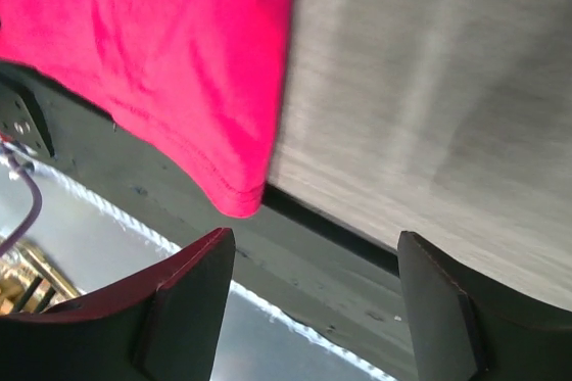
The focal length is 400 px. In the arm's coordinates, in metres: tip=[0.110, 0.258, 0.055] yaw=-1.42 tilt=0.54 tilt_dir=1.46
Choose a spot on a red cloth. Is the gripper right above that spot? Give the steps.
Red cloth: at (169, 34)
Where the gripper would land: (364, 174)
Gap right in the picture: about -0.089 m
Gap up in the picture: about 0.049 m
Picture right, in the arm's axes = (cos(yaw), sin(yaw)) = (cos(-1.42), sin(-1.42)) = (0.150, -0.989)
Picture up, in the arm's axes = (-sin(yaw), cos(yaw)) = (0.989, 0.150)
Move = gap right * picture right + gap up * picture up = -0.089 * (0.150, -0.989) + 0.049 * (0.989, 0.150) = (0.035, 0.095) m
Target = tip + move = (0.110, 0.258) + (0.035, 0.095) = (0.145, 0.353) m
Distance to move = sqrt(0.035^2 + 0.095^2) = 0.101 m
Lined up (within 0.02 m)? 0.101 >= 0.02, so no
